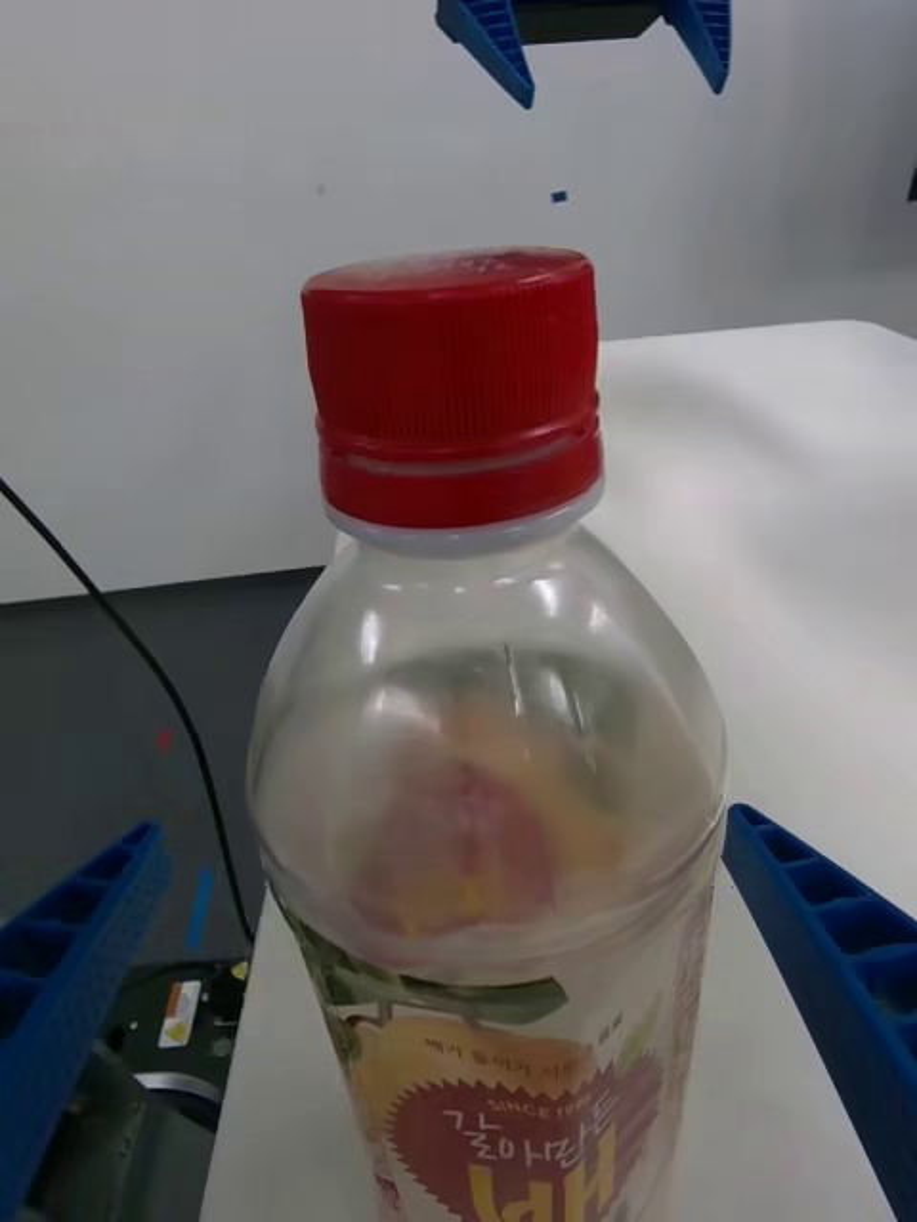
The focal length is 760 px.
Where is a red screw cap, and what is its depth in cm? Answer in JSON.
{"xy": [455, 384], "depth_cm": 6.8}
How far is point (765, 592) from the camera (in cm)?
41.1
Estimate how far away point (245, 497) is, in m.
1.911
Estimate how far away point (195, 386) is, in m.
1.754
